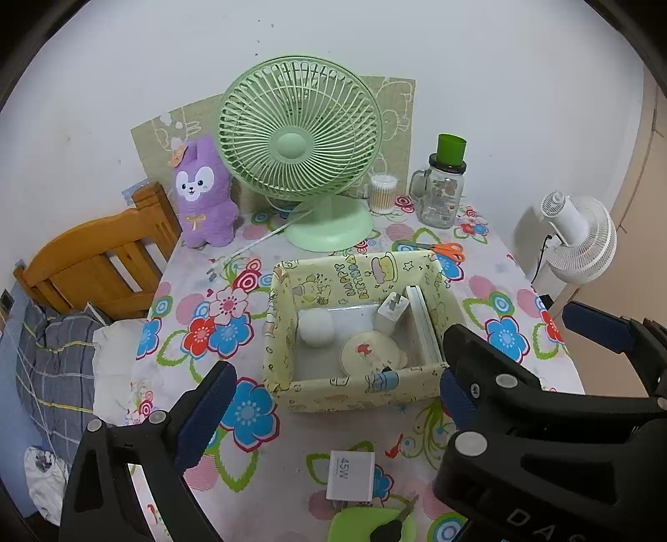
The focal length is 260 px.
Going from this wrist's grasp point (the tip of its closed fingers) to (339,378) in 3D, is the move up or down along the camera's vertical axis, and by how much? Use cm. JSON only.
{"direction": "down", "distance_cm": 3.7}

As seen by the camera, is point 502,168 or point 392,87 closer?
point 392,87

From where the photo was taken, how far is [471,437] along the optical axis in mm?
46

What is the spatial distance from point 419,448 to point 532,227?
860mm

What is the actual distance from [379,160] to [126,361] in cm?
68.1

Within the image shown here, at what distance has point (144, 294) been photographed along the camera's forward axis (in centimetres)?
65.0

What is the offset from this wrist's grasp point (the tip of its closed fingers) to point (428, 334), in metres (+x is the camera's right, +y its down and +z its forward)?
(0.106, 0.015, 0.148)

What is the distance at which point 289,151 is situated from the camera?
0.267 meters

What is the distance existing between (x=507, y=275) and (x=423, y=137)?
0.339m

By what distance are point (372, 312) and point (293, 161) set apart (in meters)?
0.224

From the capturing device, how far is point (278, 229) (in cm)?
48.0

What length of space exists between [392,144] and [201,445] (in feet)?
1.886

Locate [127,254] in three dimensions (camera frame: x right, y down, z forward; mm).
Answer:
(-576, -101, 525)

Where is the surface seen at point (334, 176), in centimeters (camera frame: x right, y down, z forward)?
(-0.3, -14.7, 30.6)

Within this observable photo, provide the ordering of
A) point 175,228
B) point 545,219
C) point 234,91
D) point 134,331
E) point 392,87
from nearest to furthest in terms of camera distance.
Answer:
point 234,91 → point 392,87 → point 134,331 → point 175,228 → point 545,219

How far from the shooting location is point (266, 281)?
41.1 cm

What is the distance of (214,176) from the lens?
1.317 feet

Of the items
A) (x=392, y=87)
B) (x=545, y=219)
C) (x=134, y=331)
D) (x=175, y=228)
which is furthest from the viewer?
(x=545, y=219)

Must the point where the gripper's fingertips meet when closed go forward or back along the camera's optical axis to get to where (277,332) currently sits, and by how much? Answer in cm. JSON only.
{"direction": "forward", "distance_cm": 12.0}

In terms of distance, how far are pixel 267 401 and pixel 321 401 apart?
10.0cm

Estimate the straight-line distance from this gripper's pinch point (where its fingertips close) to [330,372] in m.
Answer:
0.181

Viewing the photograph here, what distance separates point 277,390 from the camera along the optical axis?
0.197m

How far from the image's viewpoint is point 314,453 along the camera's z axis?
24.4 cm

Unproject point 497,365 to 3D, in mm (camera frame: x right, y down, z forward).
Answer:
(53, 24, 70)

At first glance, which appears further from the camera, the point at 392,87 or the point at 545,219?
the point at 545,219

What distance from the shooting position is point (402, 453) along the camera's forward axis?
0.782 ft

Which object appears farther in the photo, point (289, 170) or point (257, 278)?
point (257, 278)
